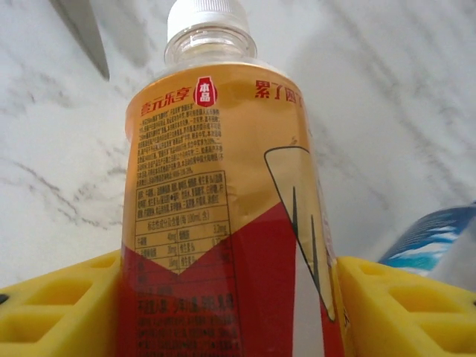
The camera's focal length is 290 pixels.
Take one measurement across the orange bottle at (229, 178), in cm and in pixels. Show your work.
True size: about 5.0 cm
Endpoints: (127, 178), (316, 178)
Size in the image = 316 - 127 = 189 px
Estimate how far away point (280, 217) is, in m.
0.065
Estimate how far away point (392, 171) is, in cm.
20.5
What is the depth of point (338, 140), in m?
0.194
